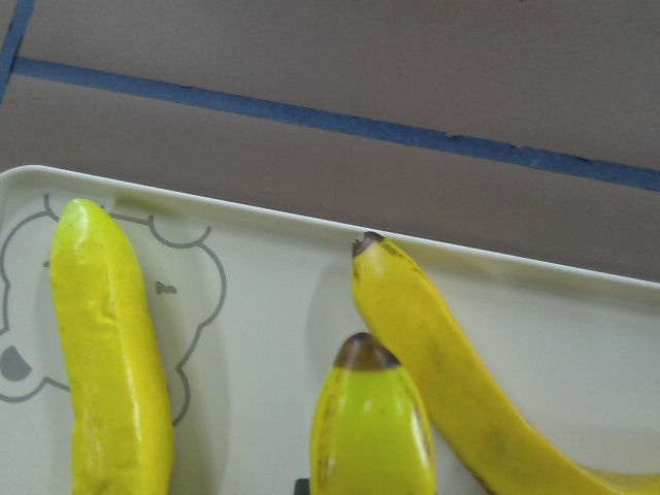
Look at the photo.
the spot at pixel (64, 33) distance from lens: 254 mm
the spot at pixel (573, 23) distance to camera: 236 mm
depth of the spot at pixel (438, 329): 183 mm
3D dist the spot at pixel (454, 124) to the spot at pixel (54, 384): 226 mm
